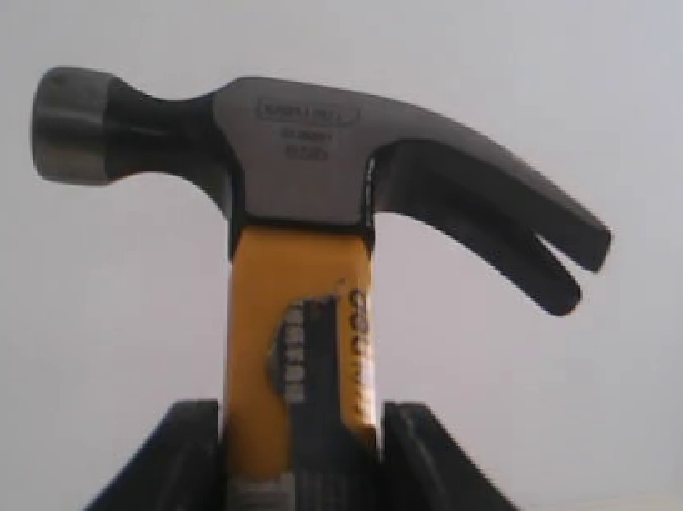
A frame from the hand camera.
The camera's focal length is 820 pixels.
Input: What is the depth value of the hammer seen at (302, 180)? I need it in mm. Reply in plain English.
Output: Estimated at 119 mm.
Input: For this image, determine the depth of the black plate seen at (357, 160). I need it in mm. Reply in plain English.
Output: I don't see any black plate in this image.
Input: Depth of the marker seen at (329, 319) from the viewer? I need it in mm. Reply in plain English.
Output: This image doesn't seem to have a marker in it.
